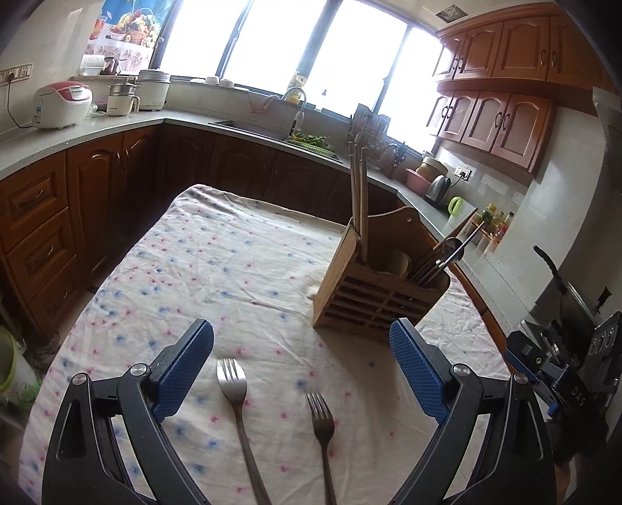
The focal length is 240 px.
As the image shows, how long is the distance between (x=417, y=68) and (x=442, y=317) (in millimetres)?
2098

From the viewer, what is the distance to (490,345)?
1.325ft

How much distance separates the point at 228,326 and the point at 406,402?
251mm

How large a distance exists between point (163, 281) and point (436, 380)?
31.5 centimetres

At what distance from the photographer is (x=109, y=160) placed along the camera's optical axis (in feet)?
2.48

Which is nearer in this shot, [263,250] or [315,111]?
[263,250]

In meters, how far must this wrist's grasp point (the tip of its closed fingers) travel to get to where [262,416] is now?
0.14

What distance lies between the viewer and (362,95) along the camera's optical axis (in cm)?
158.7

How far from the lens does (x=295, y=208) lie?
1.37m

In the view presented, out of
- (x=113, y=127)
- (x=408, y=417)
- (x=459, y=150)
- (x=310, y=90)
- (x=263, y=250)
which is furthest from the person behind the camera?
(x=310, y=90)

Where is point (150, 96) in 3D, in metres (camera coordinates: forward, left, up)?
(1.112, 0.994, 1.059)

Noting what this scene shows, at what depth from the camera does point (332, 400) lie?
23.0 centimetres

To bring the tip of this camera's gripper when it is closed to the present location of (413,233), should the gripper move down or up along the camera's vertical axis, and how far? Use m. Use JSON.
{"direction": "up", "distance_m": 0.064}

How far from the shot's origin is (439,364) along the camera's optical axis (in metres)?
0.07

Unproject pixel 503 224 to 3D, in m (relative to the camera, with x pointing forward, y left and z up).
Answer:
(0.916, -1.078, 0.160)

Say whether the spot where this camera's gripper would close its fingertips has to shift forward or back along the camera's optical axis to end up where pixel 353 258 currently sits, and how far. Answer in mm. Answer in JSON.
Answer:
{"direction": "forward", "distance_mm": 124}

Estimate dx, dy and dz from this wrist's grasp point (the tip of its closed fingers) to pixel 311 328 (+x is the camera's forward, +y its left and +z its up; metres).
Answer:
(0.182, -0.016, -0.064)

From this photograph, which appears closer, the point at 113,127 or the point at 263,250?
the point at 263,250

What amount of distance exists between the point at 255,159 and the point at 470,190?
142.1 centimetres

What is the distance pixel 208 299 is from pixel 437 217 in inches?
47.74

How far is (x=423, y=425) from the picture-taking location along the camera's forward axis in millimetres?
221

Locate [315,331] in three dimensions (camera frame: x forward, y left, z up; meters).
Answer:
(0.311, -0.021, -0.103)

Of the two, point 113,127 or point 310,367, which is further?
point 113,127

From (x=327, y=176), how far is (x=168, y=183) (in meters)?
0.95

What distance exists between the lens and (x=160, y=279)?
11.11 inches

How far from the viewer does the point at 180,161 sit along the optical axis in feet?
3.94

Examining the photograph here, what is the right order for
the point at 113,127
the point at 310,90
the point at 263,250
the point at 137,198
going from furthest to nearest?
the point at 310,90 → the point at 137,198 → the point at 113,127 → the point at 263,250
